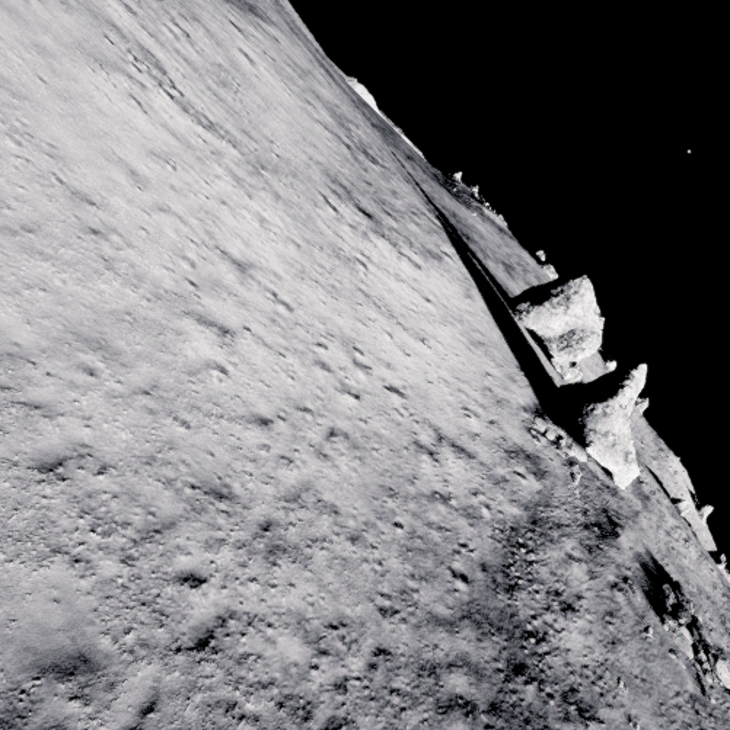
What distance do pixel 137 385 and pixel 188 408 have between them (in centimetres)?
129

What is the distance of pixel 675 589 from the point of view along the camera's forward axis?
84.7 ft

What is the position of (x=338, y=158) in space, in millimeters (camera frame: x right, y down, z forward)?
(-1582, -12152, 27328)

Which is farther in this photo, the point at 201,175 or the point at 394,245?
the point at 394,245

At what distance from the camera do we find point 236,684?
8267 millimetres

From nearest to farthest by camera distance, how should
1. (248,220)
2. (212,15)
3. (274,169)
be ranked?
1. (248,220)
2. (274,169)
3. (212,15)

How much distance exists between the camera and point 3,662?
5855mm

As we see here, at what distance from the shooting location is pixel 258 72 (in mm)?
23792

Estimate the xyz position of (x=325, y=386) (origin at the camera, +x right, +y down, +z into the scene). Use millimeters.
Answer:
(-1330, 719, 15433)

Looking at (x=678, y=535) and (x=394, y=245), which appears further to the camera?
(x=678, y=535)

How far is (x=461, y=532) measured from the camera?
16741 millimetres

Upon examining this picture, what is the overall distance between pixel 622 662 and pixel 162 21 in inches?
1230

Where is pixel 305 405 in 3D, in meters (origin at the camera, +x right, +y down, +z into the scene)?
(-1.84, 1.24, 14.14)

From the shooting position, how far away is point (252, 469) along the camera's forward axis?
11328mm

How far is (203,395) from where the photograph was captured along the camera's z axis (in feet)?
36.9

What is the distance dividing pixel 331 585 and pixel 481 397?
15416 millimetres

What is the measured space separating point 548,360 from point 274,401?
33802 millimetres

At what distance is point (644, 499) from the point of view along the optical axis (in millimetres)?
34896

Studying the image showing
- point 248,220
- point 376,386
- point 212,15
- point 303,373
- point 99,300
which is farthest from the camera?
point 212,15

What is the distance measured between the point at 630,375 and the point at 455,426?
15.4 m

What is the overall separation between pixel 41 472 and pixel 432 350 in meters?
18.3

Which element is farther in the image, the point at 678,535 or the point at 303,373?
the point at 678,535

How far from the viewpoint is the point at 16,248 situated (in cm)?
900
